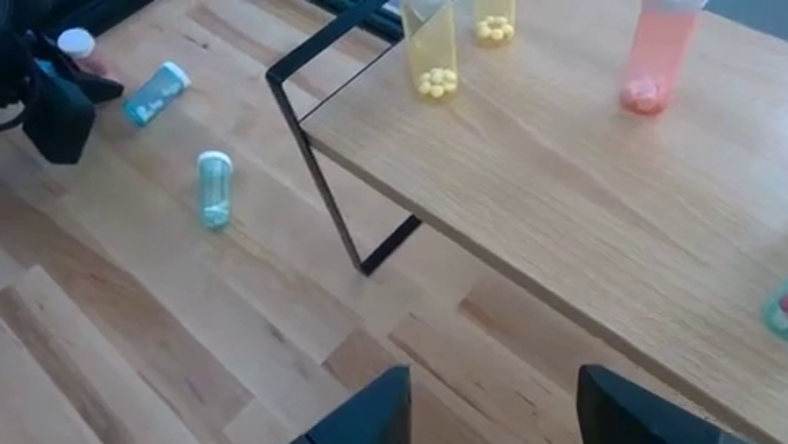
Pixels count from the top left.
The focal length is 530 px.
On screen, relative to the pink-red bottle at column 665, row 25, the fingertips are lower.
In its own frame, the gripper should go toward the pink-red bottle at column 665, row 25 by 0.08 metres to the right and 0.08 metres up.
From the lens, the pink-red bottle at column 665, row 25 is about 0.22 metres away.
